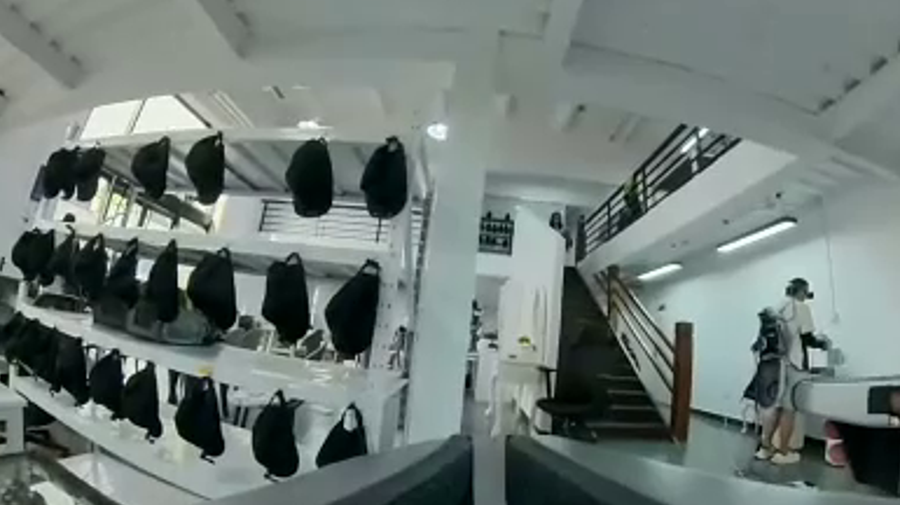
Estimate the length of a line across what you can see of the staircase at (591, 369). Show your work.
Physical size ≈ 68.1 cm
Edges: (558, 390), (622, 351)
Size in pixels = √((622 − 558)² + (390 − 351)²) = 75 px
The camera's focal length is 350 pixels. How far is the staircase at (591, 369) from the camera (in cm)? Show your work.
Depth = focal length × physical size ÷ size in pixels = 350 × 68.1 ÷ 75 = 317.8 cm
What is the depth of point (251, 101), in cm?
513.7
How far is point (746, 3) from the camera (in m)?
1.222
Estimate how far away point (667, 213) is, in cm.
414.4
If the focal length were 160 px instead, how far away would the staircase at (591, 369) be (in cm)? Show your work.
Depth = focal length × physical size ÷ size in pixels = 160 × 68.1 ÷ 75 = 145.3 cm
